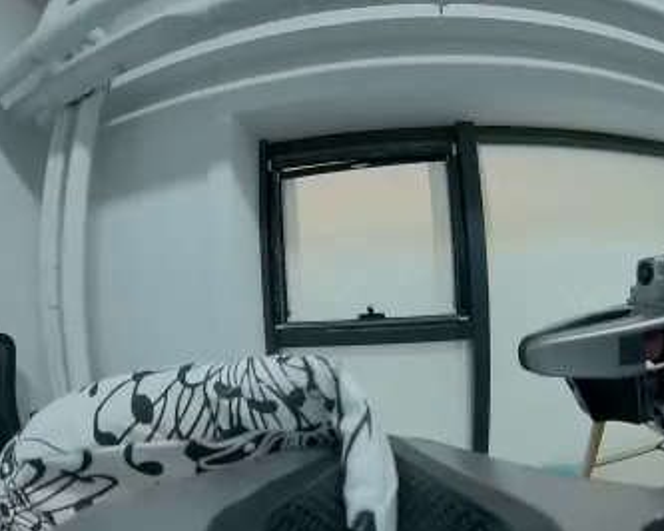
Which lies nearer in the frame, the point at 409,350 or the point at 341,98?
the point at 341,98

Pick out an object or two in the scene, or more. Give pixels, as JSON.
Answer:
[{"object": "cushion", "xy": [158, 424]}, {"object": "fabric", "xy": [363, 504]}]

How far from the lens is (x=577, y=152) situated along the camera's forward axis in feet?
3.703

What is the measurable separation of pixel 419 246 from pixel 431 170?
14.12 inches

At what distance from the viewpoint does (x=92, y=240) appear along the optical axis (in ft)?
4.124

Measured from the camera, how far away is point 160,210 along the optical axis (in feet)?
3.876

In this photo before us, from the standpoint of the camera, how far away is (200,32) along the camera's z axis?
86.7 centimetres

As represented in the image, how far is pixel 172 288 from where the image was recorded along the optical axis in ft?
3.767

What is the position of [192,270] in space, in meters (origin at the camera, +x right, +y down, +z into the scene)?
(-0.541, 0.015, 1.132)

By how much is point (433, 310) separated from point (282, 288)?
2.266 feet

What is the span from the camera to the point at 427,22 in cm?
91.0

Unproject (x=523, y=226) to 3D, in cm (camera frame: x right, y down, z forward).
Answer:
(83.3, -18.2, 116.3)

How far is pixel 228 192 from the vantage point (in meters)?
1.101

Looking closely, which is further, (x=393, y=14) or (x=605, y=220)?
(x=605, y=220)

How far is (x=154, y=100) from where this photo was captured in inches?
48.36

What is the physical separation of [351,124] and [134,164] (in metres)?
0.982

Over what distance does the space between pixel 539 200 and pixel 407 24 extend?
2.998ft
